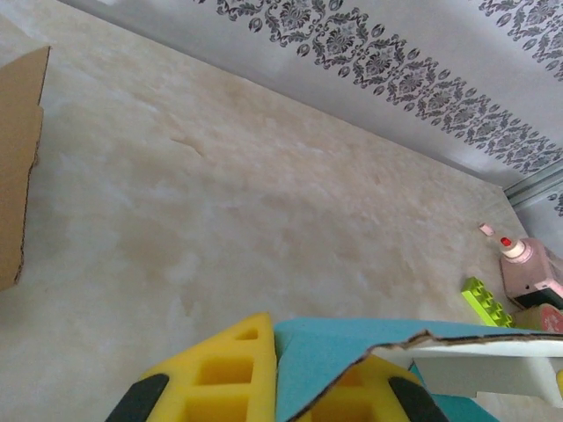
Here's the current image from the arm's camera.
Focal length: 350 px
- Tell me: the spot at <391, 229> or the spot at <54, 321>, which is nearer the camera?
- The spot at <54, 321>
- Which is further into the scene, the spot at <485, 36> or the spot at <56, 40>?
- The spot at <485, 36>
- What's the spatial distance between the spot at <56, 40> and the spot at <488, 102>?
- Approximately 51 centimetres
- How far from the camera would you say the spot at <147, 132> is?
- Approximately 26 centimetres
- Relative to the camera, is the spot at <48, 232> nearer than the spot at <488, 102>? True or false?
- True
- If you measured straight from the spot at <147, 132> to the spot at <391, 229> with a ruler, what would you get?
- Approximately 26 centimetres
